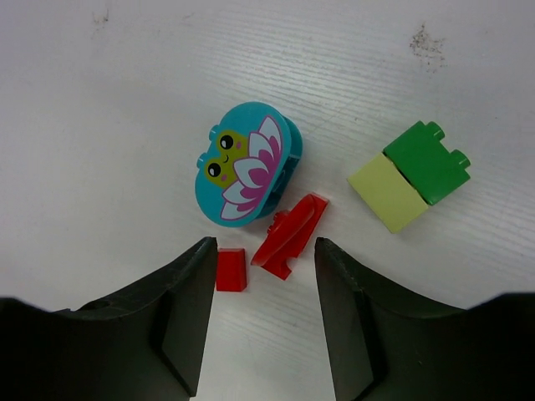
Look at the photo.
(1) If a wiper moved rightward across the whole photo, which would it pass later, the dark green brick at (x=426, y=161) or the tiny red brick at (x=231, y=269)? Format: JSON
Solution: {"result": "the dark green brick"}
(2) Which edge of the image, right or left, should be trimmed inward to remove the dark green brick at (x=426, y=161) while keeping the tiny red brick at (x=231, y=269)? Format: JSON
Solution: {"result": "right"}
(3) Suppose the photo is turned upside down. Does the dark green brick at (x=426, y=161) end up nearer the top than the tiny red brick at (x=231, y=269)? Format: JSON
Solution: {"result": "no"}
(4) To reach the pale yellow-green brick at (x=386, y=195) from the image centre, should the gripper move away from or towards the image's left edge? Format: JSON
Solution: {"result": "away from"}
